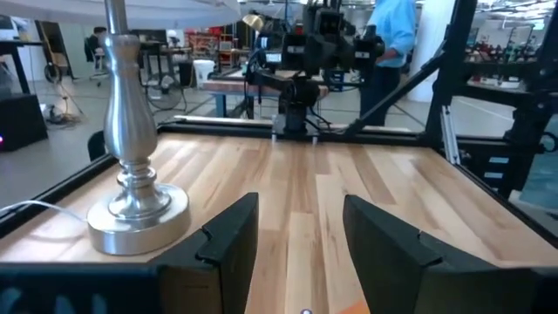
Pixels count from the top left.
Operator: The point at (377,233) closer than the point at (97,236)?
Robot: yes
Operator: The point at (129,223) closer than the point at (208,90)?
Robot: yes
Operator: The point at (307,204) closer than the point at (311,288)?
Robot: no
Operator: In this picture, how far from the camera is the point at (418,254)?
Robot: about 6.3 cm
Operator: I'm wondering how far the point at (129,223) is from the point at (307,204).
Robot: about 26.2 cm
